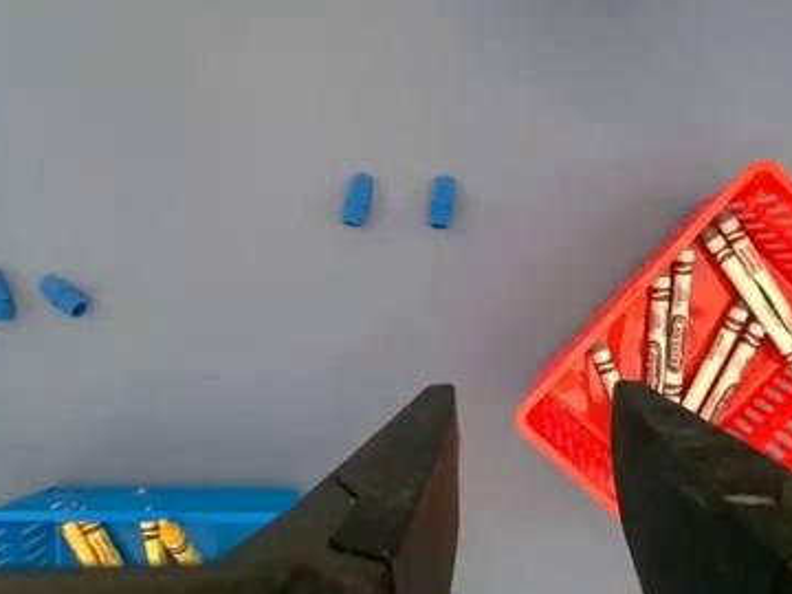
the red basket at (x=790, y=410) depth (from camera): 338 millimetres.
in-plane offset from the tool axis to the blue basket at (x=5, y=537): 219 millimetres to the left / 157 millimetres down.
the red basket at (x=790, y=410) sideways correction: 142 millimetres to the right.
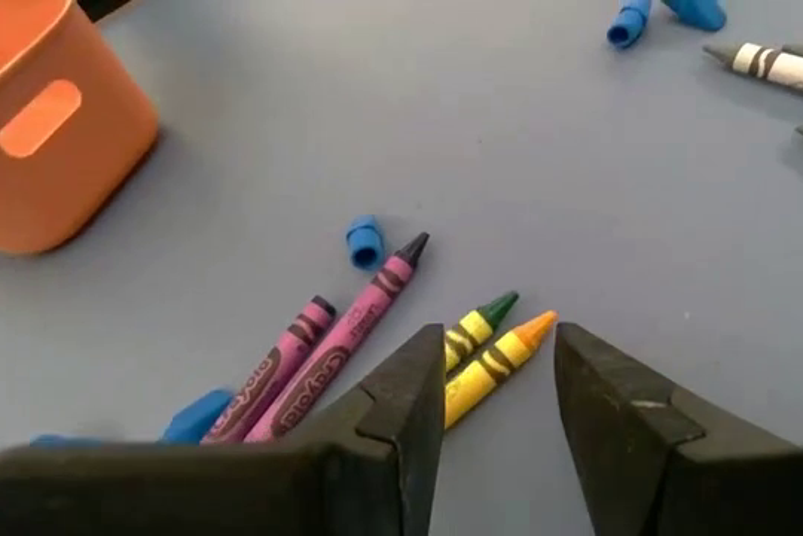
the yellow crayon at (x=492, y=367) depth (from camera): 125 millimetres.
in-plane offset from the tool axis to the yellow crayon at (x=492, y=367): 2 millimetres to the left / 12 millimetres down.
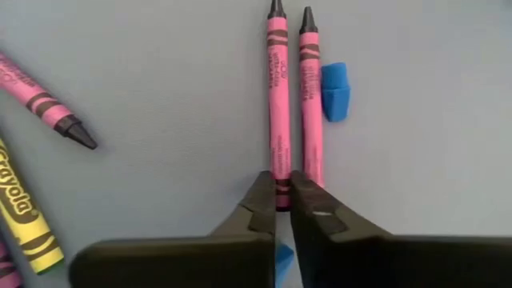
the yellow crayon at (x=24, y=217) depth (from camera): 79 millimetres.
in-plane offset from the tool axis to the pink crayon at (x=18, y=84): 81 millimetres to the left / 45 millimetres up.
